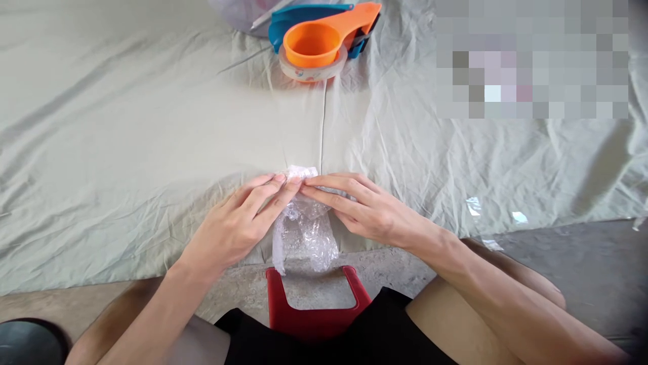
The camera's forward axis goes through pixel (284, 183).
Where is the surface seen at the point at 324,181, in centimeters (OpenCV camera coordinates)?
(4.3, -0.3, 17.1)

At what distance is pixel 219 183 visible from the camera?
24.1 centimetres

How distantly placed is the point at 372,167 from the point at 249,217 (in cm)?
20.8

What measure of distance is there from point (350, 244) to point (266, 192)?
0.546 feet

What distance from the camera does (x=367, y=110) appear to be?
0.845 feet

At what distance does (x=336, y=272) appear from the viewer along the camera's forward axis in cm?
69.3

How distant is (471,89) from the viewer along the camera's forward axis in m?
0.26

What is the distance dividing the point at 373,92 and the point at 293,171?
234 mm

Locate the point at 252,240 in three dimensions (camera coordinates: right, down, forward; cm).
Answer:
(-3.0, 7.3, 15.4)

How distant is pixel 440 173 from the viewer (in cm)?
24.7

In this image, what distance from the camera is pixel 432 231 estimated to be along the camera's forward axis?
0.18 metres

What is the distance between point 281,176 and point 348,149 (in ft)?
0.44

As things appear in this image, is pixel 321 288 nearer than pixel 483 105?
No

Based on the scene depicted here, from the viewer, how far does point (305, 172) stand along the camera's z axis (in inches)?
7.65

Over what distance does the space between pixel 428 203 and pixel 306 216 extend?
0.20 metres

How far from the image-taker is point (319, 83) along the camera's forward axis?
26.5cm

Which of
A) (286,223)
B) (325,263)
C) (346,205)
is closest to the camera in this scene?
(346,205)

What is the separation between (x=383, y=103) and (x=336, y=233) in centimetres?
28.4

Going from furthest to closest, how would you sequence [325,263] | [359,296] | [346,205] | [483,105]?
[359,296] → [483,105] → [325,263] → [346,205]

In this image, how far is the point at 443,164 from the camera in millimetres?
249

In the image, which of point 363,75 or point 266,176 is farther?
point 363,75

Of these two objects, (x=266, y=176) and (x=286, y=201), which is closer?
(x=286, y=201)

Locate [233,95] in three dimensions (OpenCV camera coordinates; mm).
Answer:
(-82, -192, 262)
